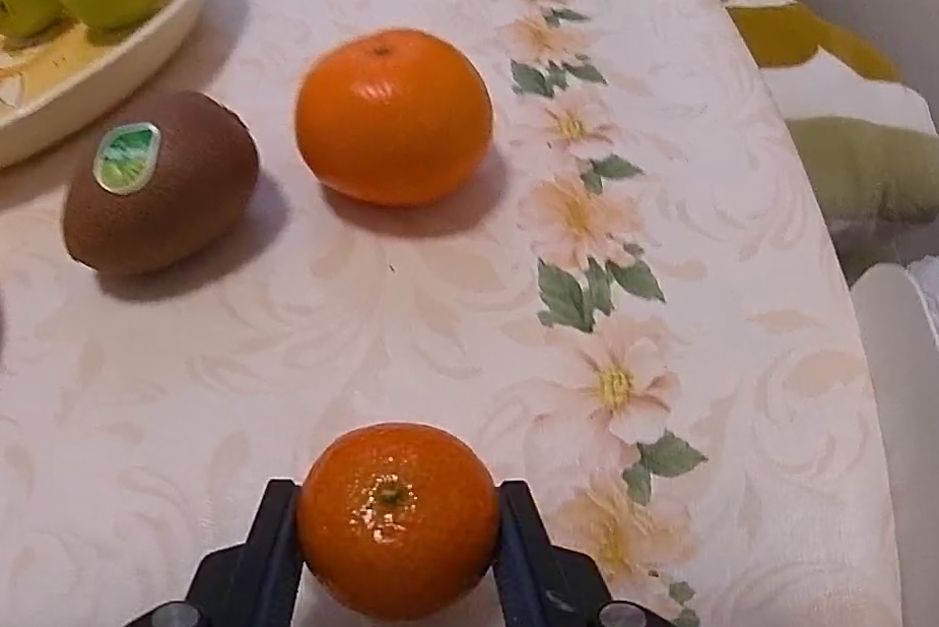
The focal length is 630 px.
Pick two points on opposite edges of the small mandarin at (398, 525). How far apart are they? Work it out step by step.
Real size ≈ 3.6 cm
Opposite edges: (385, 424), (411, 620)
Apparent size = sqrt((411 - 385)^2 + (620 - 424)^2) = 198 px
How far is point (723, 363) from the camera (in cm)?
15.3
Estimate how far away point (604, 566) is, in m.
0.131
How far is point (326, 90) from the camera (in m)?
0.165
